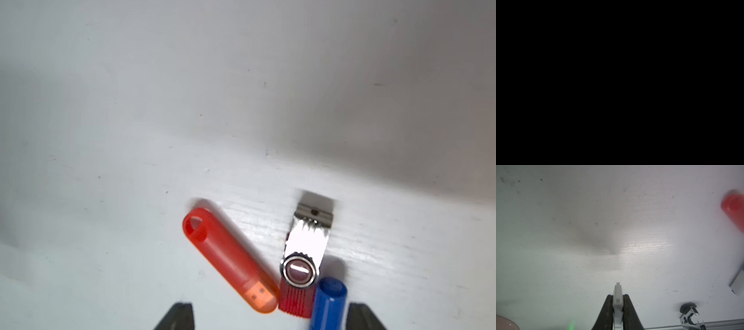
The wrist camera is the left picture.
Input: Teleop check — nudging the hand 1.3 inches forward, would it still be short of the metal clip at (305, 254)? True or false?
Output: true
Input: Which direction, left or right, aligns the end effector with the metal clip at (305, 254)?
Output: right
